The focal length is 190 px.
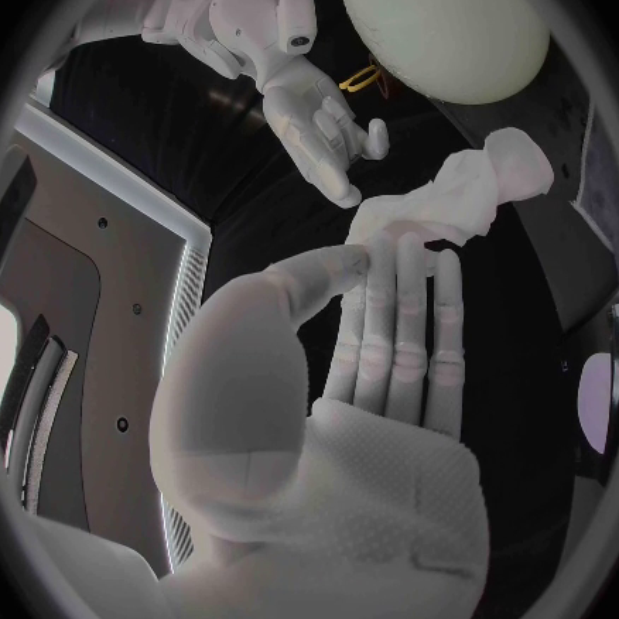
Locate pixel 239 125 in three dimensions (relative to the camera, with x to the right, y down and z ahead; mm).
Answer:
(-421, -882, 901)

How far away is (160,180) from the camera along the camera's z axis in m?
1.069

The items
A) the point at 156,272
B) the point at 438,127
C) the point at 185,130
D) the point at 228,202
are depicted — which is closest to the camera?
the point at 438,127

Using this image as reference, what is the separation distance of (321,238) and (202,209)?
3.952ft

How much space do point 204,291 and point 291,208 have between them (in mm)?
901

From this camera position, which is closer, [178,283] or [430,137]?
[430,137]

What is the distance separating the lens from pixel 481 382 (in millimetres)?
384

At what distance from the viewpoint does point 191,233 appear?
4.438 feet

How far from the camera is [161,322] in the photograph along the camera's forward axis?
1.086 metres

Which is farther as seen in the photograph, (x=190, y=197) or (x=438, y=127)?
(x=190, y=197)

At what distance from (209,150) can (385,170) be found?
107.9 cm

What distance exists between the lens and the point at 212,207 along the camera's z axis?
139.0 cm

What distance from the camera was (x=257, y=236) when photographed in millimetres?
1074

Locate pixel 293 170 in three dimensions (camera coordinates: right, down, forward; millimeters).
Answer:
(-99, -664, 1026)

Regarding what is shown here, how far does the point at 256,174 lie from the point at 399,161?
956mm

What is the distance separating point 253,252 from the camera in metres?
1.065

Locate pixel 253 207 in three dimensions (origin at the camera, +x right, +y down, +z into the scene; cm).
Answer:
(-37.4, -54.9, 118.3)

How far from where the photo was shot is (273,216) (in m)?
1.028

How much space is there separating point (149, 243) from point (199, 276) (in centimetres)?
45.2

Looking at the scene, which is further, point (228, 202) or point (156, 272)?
point (228, 202)

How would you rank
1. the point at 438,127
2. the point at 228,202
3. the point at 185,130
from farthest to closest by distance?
the point at 228,202, the point at 185,130, the point at 438,127

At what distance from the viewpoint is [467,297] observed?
1.460ft

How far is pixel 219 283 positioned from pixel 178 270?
14.92 inches
